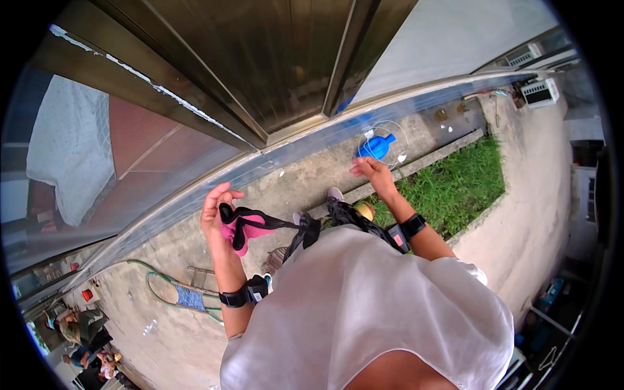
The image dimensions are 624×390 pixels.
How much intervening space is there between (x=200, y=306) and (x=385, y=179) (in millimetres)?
1494

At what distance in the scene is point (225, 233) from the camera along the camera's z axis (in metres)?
0.283

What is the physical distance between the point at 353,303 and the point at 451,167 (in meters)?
1.661

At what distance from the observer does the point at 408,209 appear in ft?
1.269

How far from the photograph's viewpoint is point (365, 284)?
0.221 meters

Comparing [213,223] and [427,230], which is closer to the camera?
[213,223]

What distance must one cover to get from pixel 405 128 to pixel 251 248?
1494mm

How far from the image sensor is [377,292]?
209 mm

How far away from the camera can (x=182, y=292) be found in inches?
46.02

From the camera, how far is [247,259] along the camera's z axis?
4.715 ft

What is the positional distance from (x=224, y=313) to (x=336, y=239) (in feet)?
0.882

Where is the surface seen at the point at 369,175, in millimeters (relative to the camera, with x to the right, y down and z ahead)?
(142, -48, 434)

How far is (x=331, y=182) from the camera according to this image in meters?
1.392

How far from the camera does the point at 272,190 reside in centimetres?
140.5

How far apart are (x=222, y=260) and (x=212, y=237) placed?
4.4cm

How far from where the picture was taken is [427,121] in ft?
4.374

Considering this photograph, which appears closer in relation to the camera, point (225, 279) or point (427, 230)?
point (225, 279)

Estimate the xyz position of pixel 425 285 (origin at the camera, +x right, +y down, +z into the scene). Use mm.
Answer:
(155, 114, 208)

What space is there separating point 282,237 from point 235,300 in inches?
44.08

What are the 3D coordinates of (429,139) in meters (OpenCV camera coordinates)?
(0.987, -0.459, 1.338)
